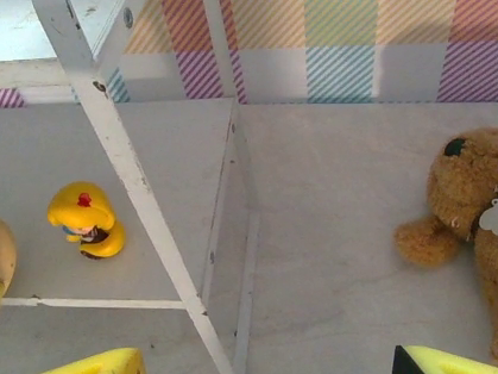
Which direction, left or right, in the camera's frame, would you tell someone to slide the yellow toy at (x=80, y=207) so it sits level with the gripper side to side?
right
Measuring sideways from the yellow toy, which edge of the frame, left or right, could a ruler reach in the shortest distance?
left
